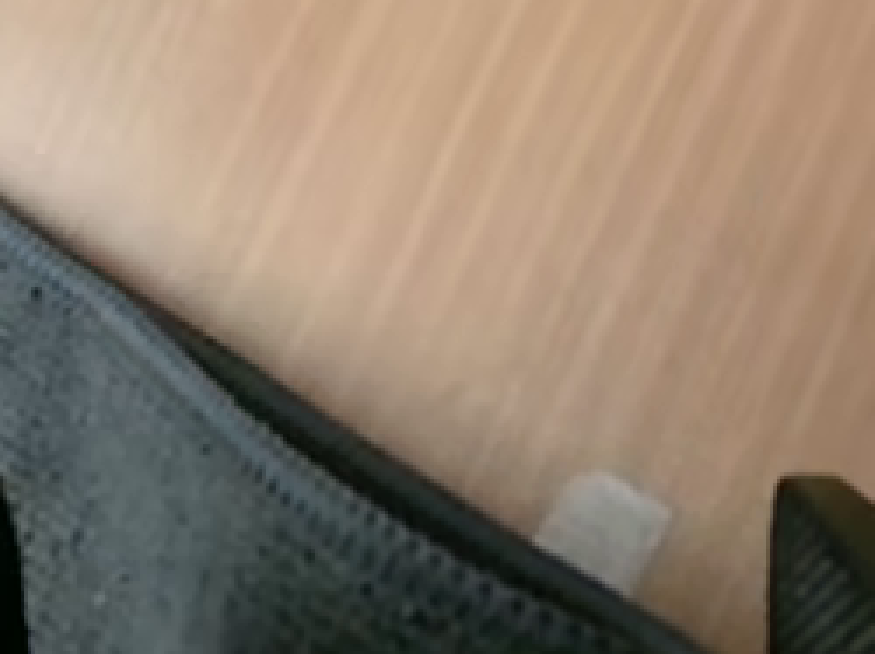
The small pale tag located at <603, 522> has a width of 0.4 in.
